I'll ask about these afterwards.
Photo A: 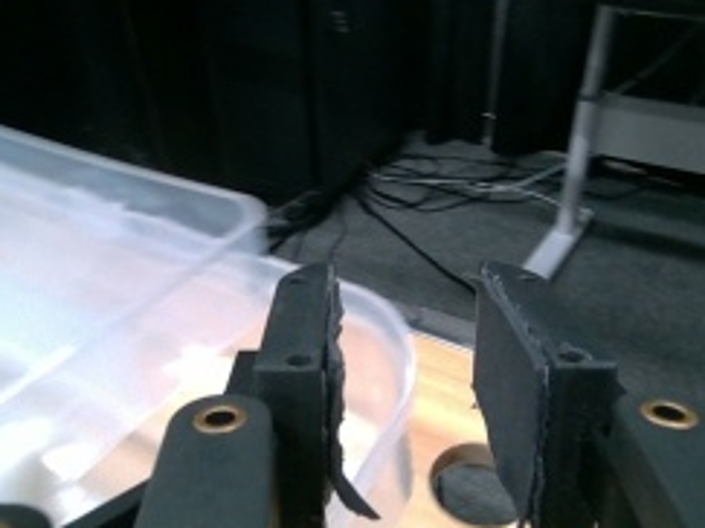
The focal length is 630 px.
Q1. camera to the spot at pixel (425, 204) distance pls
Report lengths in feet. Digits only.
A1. 6.0

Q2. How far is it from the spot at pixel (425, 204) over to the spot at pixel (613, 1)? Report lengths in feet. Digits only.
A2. 3.3

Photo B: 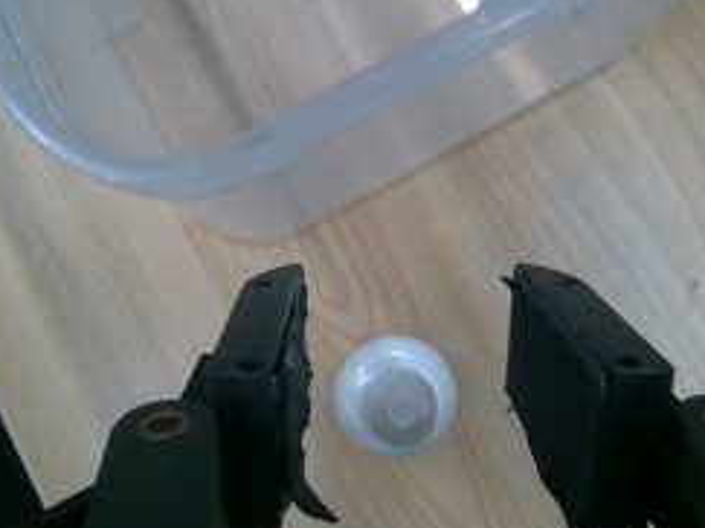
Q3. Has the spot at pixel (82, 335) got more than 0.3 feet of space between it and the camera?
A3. yes

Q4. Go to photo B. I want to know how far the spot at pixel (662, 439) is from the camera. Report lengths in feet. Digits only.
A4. 0.2

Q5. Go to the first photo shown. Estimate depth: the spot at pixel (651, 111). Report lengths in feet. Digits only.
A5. 4.6

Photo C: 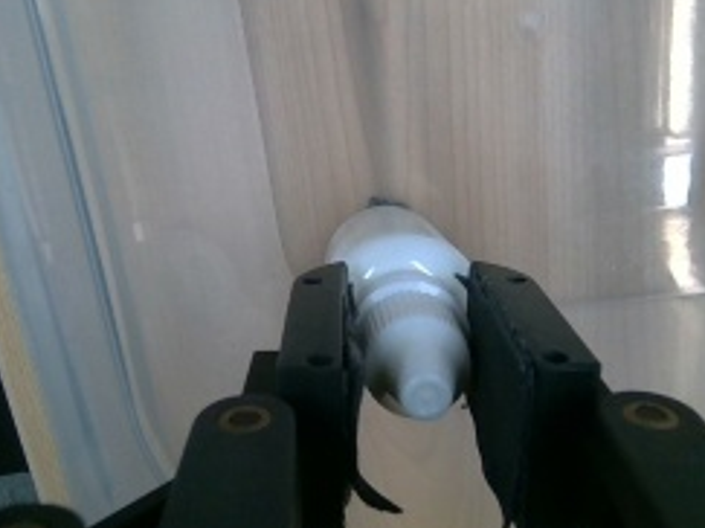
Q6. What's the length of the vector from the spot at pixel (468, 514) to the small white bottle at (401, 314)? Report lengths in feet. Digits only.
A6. 0.4

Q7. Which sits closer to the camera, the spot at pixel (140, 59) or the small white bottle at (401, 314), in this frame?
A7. small white bottle at (401, 314)

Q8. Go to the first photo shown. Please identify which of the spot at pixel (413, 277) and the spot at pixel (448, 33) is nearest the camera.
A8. spot at pixel (413, 277)

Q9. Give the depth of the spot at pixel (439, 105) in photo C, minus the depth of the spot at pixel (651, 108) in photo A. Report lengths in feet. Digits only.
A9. -4.1

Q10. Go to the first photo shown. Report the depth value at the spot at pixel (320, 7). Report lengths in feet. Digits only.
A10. 4.6

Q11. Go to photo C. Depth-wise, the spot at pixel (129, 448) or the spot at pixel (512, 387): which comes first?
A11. spot at pixel (512, 387)

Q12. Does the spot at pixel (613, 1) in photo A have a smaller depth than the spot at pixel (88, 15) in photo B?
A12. no

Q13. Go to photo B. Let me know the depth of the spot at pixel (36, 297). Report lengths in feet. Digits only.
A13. 0.7

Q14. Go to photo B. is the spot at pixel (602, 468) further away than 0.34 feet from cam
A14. no

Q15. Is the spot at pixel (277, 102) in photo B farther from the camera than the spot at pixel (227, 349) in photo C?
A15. yes

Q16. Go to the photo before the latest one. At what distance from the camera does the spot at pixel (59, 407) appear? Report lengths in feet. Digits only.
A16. 0.7

